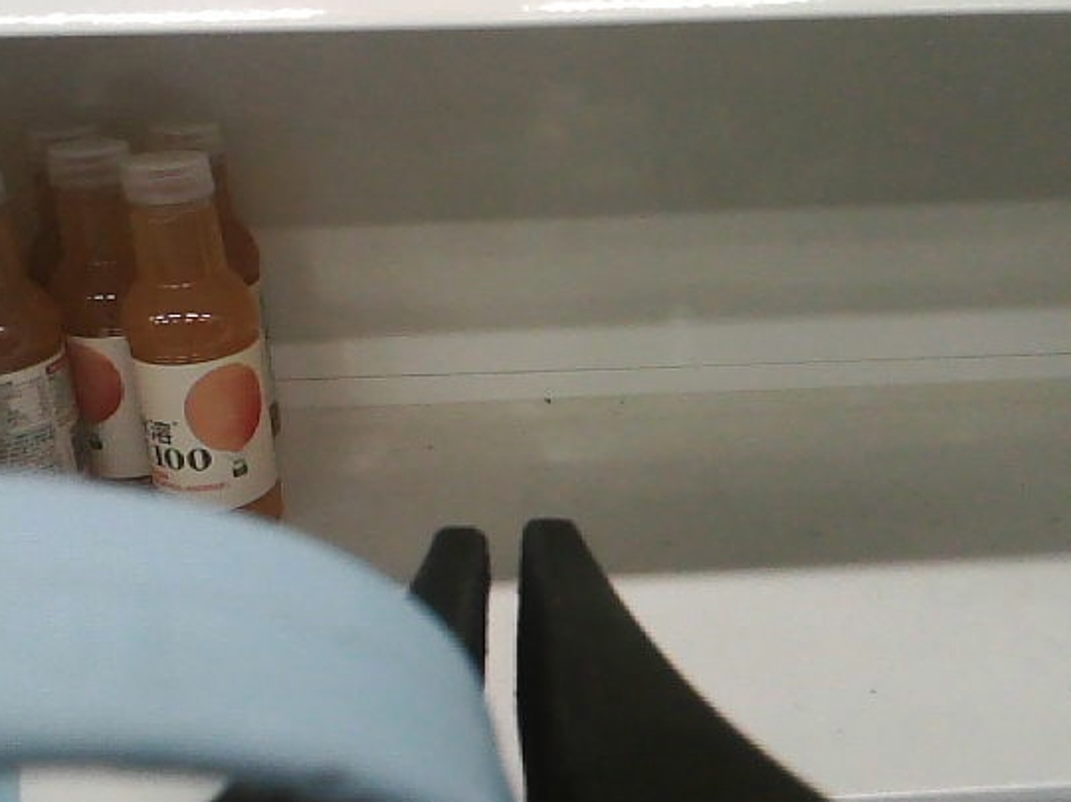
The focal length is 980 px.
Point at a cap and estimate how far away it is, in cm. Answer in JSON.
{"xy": [161, 179], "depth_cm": 44.3}
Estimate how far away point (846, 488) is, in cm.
53.4
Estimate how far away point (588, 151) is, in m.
0.602
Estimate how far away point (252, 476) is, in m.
0.494
